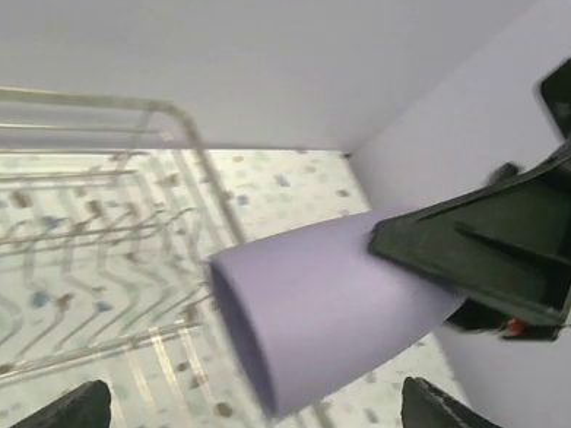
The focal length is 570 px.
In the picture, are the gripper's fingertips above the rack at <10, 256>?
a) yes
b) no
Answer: b)
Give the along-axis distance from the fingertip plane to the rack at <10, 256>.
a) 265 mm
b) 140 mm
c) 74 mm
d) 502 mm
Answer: a)
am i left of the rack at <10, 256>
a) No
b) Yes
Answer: a)
